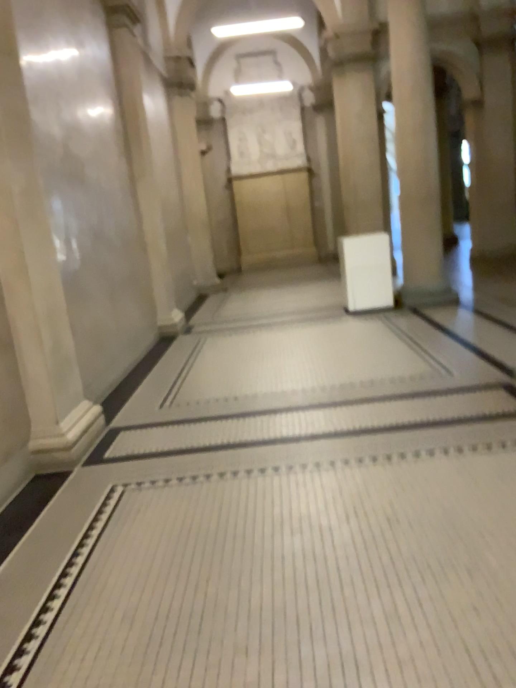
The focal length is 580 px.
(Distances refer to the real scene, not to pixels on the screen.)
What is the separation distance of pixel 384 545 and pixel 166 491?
1299 mm

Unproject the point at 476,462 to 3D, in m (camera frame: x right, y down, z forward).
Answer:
(1.17, 0.65, 3.15)

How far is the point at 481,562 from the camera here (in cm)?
229

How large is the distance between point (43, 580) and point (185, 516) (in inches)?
28.5

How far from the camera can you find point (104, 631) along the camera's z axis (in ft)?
7.07

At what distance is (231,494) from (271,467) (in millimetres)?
358

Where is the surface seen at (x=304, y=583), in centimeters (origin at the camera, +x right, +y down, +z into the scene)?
(18, 95, 229)

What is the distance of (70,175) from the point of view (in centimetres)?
489

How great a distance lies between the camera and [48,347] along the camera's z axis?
3756mm

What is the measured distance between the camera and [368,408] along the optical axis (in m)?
4.19

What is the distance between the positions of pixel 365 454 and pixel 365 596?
4.24 ft

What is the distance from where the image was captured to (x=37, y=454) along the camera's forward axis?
3.63 meters

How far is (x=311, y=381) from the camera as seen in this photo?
4.94 meters

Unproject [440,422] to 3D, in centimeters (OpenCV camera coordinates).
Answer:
(117, 52, 376)

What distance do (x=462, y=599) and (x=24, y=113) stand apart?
358 centimetres

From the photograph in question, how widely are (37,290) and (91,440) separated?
1173 mm

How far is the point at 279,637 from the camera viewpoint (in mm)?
2020

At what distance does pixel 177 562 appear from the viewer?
2.55 meters
